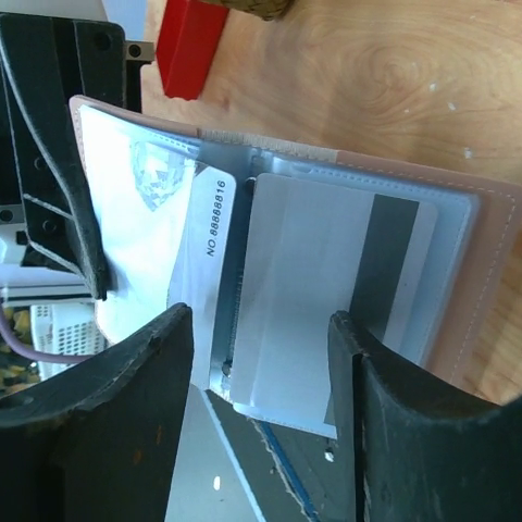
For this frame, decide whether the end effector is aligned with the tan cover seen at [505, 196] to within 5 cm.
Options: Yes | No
No
